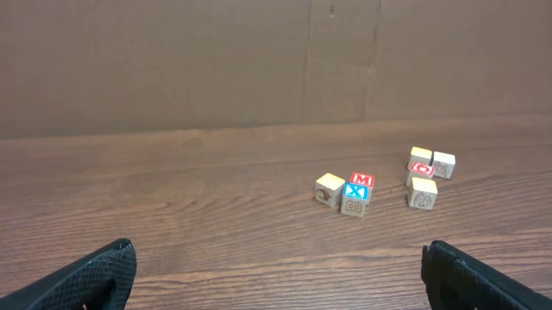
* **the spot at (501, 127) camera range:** 63.6 cm
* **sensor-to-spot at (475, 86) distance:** 66.6 cm
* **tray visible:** No
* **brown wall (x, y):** (258, 59)
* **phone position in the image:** No phone in this image
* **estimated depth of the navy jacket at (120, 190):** Not found
